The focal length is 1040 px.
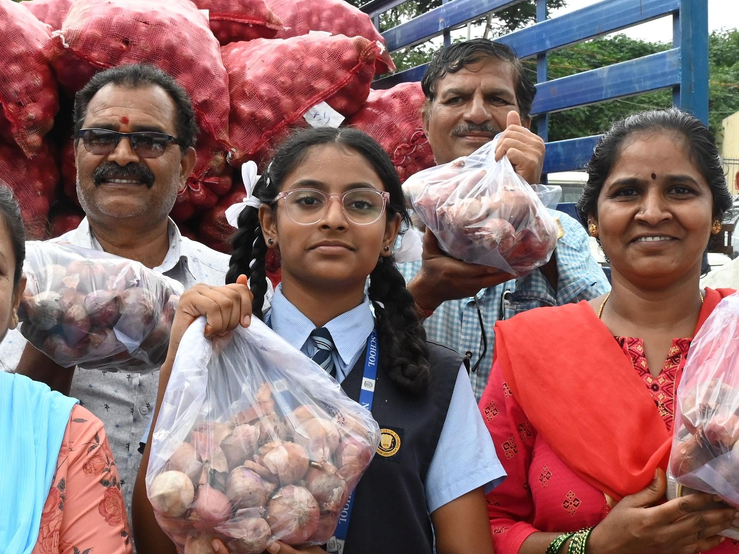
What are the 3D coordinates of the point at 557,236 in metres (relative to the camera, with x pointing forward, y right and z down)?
(2.34, 0.42, -0.09)

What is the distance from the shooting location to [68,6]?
11.4 feet

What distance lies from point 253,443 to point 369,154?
640 mm

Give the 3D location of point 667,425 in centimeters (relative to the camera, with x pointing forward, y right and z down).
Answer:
(182, 52, 26)

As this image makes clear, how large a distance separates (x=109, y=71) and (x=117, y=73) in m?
0.04

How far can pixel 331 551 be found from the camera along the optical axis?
1.66 meters

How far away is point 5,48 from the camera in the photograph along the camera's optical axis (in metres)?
2.74

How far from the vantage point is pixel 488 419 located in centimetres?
194

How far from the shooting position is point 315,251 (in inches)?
70.4

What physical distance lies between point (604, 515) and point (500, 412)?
10.4 inches

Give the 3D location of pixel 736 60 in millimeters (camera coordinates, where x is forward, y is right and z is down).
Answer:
(51566, 17808, -10497)

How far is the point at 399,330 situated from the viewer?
5.97 ft

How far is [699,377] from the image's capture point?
1.66 m

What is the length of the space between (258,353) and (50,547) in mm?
423

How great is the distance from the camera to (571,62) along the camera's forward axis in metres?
10.4

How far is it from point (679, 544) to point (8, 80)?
203 cm

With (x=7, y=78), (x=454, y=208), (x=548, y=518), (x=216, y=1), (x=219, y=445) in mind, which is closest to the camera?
(x=219, y=445)

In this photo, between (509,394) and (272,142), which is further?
(272,142)

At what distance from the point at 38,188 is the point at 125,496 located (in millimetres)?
1058

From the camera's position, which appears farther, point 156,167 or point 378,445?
point 156,167

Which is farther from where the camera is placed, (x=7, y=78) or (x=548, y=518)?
(x=7, y=78)

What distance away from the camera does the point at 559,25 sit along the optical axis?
3512mm

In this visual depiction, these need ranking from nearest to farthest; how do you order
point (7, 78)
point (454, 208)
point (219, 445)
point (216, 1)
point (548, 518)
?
point (219, 445) < point (548, 518) < point (454, 208) < point (7, 78) < point (216, 1)
